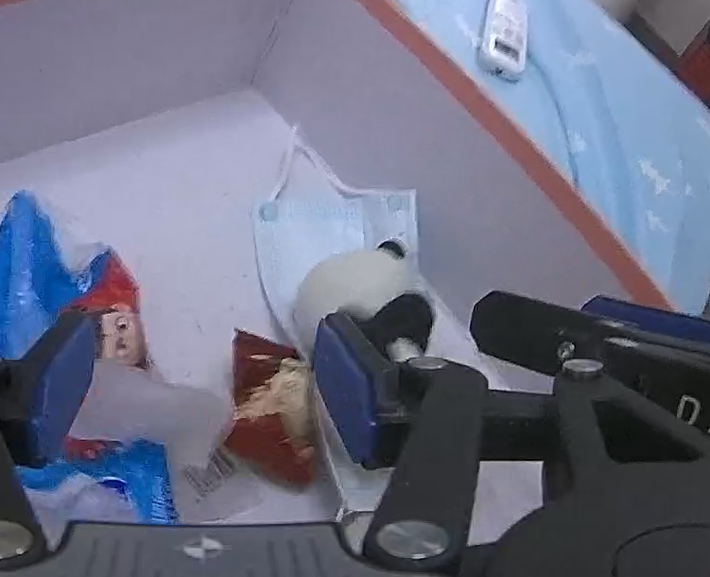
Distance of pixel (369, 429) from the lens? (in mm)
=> It's roughly 110 millimetres from the lens.
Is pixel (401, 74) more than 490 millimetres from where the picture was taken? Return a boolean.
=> false
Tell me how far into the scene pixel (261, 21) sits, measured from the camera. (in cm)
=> Somewhere near 37.2 centimetres.
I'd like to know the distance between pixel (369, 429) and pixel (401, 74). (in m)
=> ~0.269 metres
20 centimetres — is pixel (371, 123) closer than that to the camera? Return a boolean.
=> false
